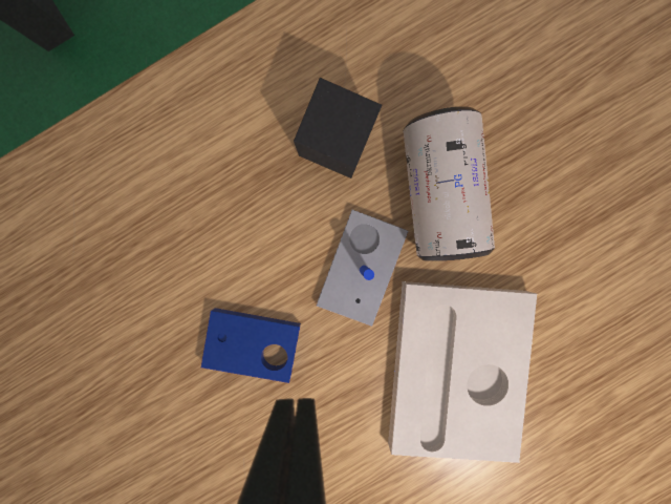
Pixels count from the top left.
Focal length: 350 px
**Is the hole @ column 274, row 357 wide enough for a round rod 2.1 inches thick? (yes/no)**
No

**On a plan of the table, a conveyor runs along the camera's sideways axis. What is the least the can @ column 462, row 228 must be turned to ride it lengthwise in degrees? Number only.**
83

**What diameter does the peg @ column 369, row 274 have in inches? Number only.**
0.4

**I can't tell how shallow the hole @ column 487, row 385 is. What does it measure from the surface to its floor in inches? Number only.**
0.5

